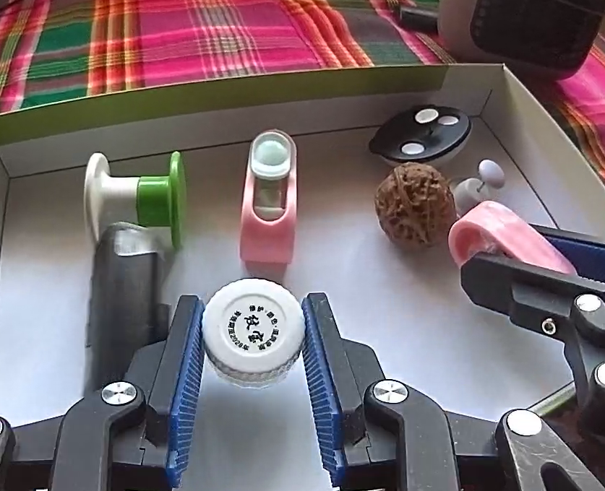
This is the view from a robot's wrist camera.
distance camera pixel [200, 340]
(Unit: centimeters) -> 11.0
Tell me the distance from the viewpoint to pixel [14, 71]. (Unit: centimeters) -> 19.7
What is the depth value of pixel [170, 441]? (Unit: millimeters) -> 73
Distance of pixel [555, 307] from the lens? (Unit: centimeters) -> 11.1
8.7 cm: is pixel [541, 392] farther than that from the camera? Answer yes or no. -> yes
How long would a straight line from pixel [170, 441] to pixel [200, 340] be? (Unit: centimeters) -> 3.8
